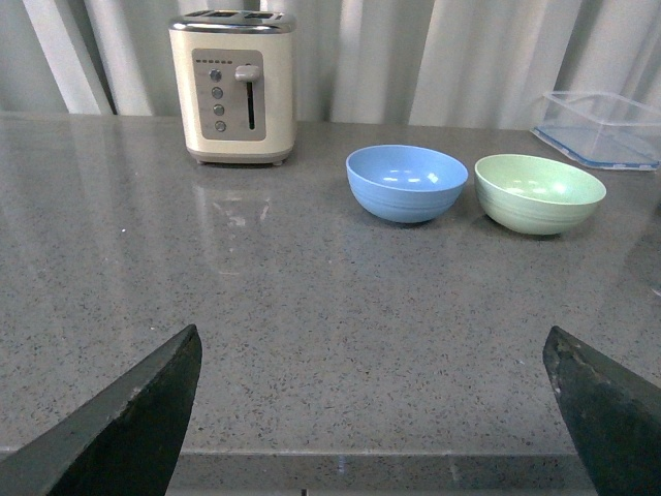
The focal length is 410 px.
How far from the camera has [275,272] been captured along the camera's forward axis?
0.37 metres

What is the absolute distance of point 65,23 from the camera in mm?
694

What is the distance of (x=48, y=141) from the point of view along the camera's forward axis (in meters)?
0.66

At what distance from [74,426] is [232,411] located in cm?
19.5

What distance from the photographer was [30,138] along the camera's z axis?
2.189ft

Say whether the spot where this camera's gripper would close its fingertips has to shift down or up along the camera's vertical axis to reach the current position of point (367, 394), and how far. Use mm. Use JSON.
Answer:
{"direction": "down", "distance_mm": 68}

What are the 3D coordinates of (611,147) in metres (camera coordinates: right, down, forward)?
(0.434, -0.165, 0.628)

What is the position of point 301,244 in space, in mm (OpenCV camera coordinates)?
(-29, -10, 416)

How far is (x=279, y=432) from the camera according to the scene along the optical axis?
0.780 ft

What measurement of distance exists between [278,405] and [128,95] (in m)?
0.73

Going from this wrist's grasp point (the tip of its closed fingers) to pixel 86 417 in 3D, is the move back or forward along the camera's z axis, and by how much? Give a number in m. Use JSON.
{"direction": "back", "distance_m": 0.034}

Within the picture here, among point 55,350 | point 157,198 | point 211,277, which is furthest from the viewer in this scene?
point 157,198

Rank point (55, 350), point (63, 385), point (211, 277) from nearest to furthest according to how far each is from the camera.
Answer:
point (63, 385), point (55, 350), point (211, 277)

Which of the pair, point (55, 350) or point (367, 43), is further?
point (367, 43)

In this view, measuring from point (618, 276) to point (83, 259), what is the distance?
50.5 cm

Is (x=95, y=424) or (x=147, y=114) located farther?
(x=147, y=114)

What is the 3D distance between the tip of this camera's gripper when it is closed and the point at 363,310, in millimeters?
232

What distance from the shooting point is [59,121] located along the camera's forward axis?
75.5 cm

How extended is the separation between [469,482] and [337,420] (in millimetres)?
82

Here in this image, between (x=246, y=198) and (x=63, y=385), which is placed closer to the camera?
(x=63, y=385)

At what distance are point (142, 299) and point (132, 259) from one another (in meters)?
0.07

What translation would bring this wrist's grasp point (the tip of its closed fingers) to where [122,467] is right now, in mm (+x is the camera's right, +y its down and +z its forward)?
(-44, 14, -33)

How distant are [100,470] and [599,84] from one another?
94.4 centimetres

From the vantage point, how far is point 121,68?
0.74 m

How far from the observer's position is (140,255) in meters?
0.39

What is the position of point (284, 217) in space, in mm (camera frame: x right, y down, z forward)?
(-51, -41, 462)

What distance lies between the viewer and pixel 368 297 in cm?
34.7
